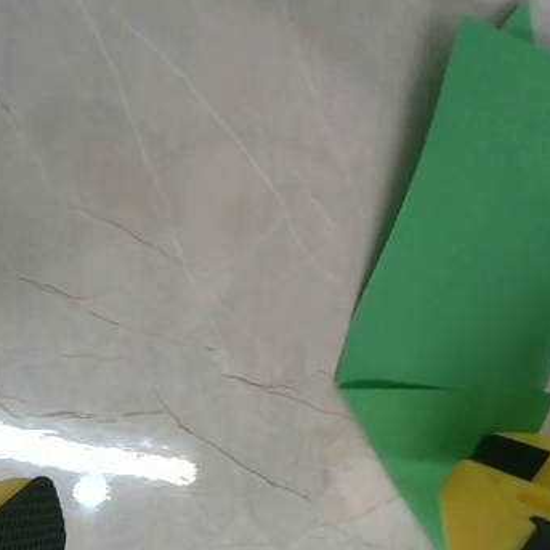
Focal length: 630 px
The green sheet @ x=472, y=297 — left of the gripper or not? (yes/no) No.
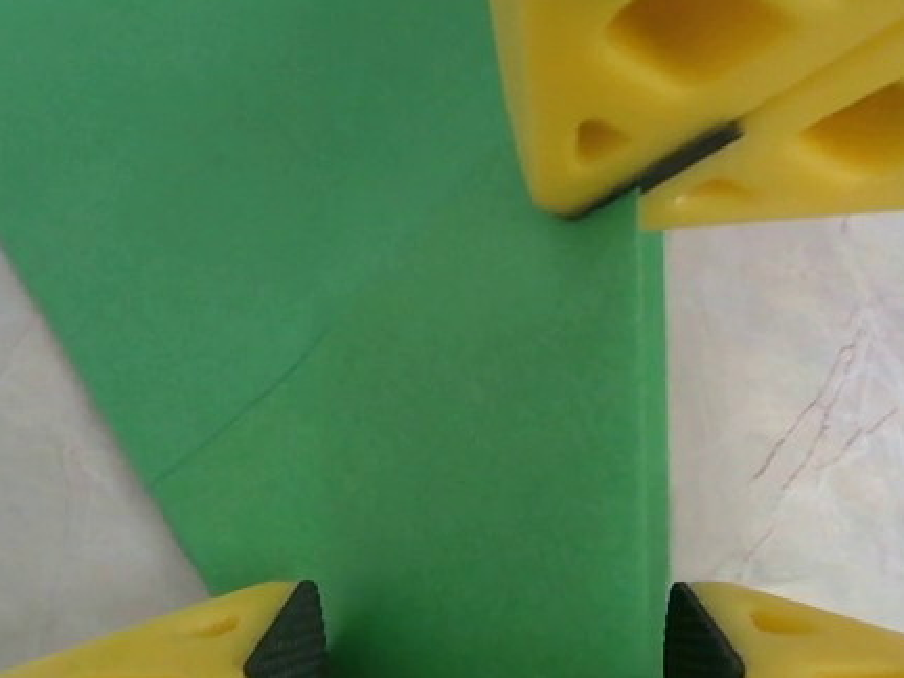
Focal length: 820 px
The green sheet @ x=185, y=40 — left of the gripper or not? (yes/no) Yes.
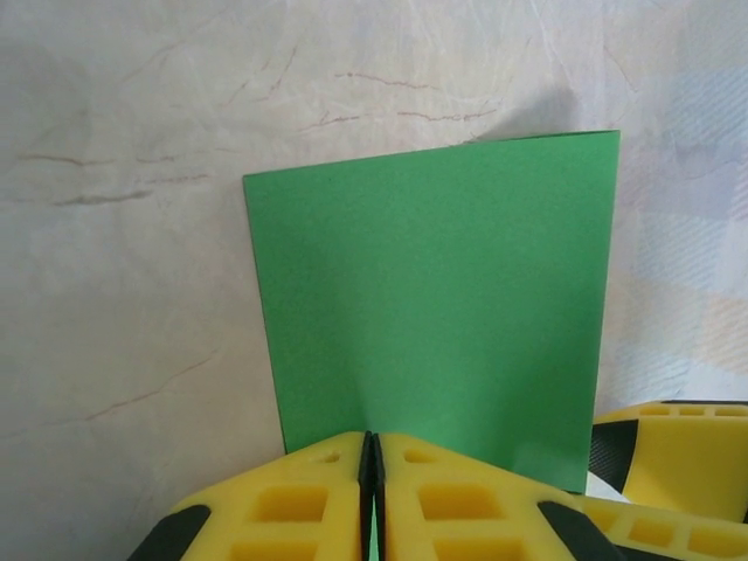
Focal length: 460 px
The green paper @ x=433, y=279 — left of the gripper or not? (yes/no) No.
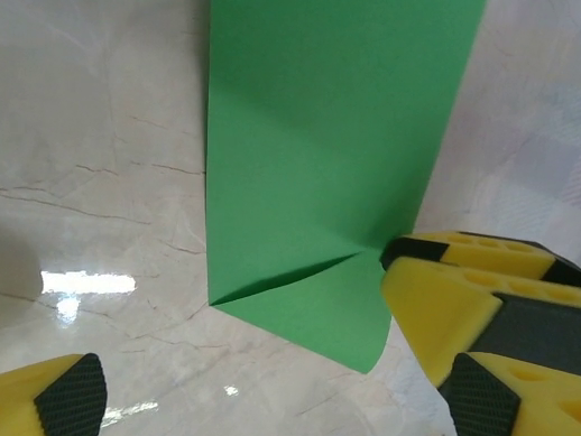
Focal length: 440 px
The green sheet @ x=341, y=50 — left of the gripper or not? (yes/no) No.
